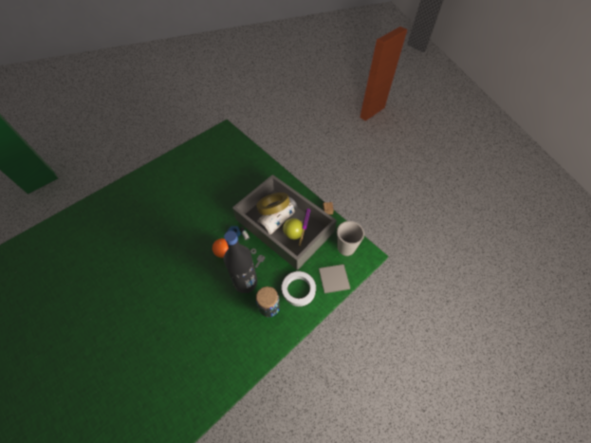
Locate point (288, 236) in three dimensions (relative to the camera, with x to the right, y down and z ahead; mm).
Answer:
(-23, 52, 1091)

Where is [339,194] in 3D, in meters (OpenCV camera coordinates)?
(0.310, -0.189, 2.284)

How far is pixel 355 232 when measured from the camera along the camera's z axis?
1.072 metres

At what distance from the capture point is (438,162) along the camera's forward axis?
245.4 centimetres

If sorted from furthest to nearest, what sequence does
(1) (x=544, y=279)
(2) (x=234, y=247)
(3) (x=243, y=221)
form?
1. (1) (x=544, y=279)
2. (3) (x=243, y=221)
3. (2) (x=234, y=247)

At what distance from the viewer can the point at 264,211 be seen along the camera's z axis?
1.061m

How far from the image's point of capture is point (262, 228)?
1114 millimetres

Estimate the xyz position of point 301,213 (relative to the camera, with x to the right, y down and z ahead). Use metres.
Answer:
(0.021, -0.028, 1.182)

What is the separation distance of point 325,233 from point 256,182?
372 mm

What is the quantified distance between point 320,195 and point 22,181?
2054 millimetres

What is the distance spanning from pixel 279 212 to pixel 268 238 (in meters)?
0.105

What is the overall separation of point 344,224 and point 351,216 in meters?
1.160

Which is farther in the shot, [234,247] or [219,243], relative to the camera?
[219,243]

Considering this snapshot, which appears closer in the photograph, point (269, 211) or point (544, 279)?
point (269, 211)

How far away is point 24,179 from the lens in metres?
2.186

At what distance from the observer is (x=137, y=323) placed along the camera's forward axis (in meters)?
0.970

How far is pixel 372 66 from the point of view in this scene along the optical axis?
2.320 meters

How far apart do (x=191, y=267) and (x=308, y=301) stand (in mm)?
408

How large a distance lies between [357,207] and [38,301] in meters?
1.774

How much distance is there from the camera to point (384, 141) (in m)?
2.570

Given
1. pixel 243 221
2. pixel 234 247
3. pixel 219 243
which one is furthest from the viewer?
pixel 243 221

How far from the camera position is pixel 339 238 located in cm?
101.9

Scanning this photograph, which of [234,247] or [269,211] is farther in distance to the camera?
[269,211]
